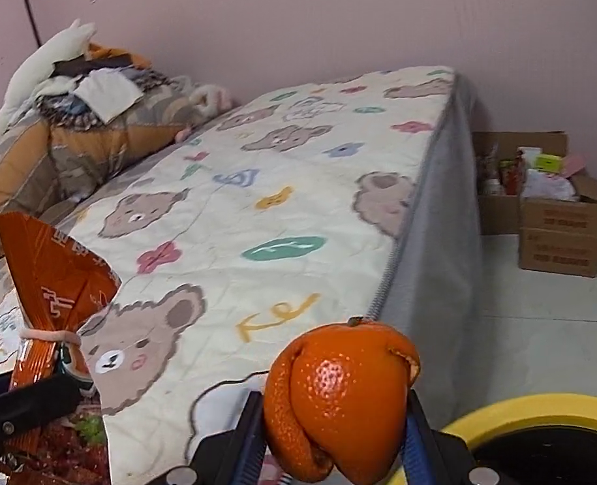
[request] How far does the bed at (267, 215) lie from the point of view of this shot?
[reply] I'd say 59.9 centimetres.
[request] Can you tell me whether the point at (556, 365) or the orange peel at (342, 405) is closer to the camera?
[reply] Closer: the orange peel at (342, 405)
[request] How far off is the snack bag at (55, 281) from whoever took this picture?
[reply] It's 16.0 centimetres away.
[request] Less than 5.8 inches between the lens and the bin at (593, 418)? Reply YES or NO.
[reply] NO
